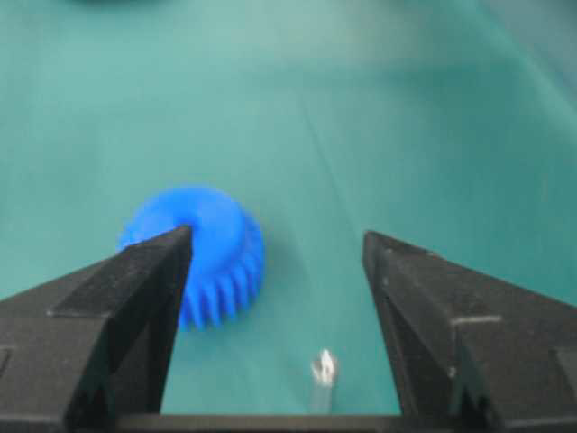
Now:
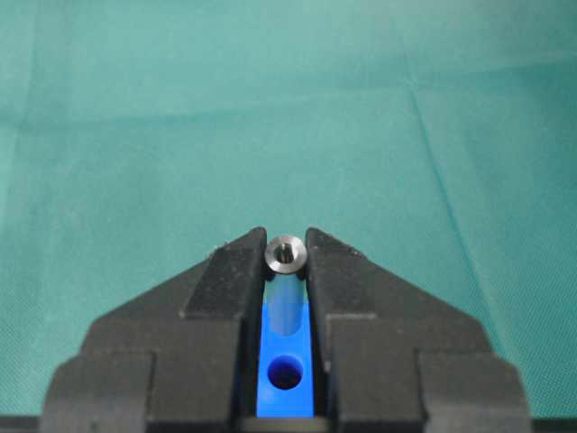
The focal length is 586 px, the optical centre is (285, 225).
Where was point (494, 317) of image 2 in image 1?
[351, 211]
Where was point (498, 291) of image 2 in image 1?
[354, 196]
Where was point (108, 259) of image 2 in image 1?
[58, 189]
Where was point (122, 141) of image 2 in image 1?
[70, 115]
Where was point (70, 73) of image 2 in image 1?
[30, 73]
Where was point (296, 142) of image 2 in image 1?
[207, 112]
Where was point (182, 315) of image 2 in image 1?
on the gripper
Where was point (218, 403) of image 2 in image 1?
on the gripper
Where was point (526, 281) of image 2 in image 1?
[376, 189]
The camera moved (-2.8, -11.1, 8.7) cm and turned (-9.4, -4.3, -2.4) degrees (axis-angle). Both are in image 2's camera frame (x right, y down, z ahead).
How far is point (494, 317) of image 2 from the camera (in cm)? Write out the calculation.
Match in image 1: (351, 211)
Lens distortion: small
Corrected for the turn = (351, 211) rotated by (9.4, 4.3, 2.4) degrees = (400, 117)
Shift in y = 117 - 317 = -200 px
Pixels from centre = 117 - 225 = -108 px
Depth = (focal length * move down - pixels from centre * move ahead) / shift = (586 * (-11.1) - (-108) * 8.7) / (-200) = (-6504.6 - (-939.6)) / (-200) = -5565 / (-200) = 27.8 cm
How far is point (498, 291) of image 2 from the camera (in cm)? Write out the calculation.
Match in image 1: (354, 196)
Lens distortion: small
Corrected for the turn = (354, 196) rotated by (9.4, 4.3, 2.4) degrees = (404, 101)
Shift in y = 101 - 291 = -190 px
Pixels from centre = 101 - 225 = -124 px
Depth = (focal length * move down - pixels from centre * move ahead) / shift = (586 * (-11.1) - (-124) * 8.7) / (-190) = (-6504.6 - (-1078.8)) / (-190) = -5425.8 / (-190) = 28.6 cm
